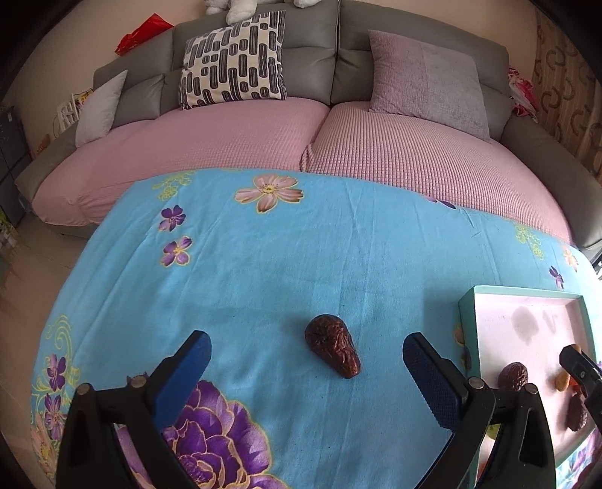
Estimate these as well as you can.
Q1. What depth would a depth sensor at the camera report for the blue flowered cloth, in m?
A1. 0.226 m

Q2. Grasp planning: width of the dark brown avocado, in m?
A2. 0.030 m

